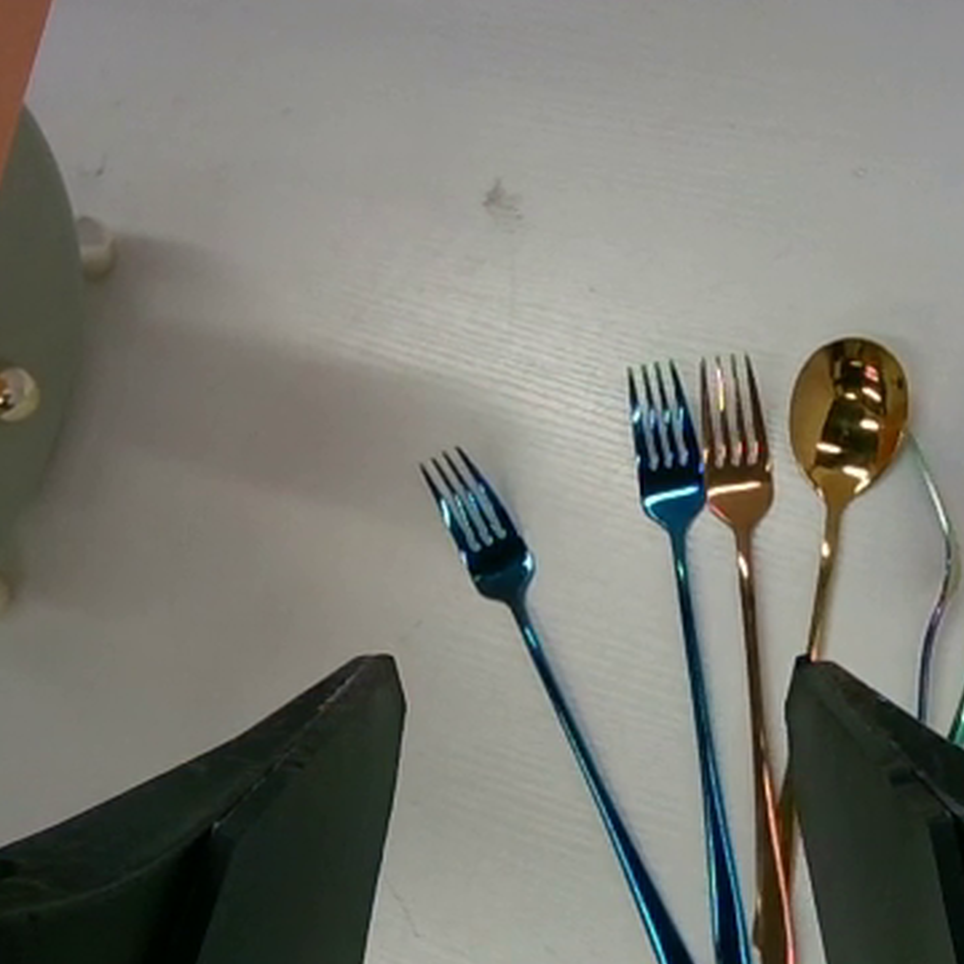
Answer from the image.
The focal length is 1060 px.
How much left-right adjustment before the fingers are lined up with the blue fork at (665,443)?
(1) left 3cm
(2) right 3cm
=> 2
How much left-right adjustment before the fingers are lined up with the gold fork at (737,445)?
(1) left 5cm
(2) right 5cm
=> 2
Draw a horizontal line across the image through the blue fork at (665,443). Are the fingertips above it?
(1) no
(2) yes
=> 1
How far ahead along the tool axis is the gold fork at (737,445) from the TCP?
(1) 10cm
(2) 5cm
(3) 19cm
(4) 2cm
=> 3
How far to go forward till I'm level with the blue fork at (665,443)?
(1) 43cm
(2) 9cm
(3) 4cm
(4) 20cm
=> 4
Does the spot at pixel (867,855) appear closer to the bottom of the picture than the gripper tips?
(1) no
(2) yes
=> 2
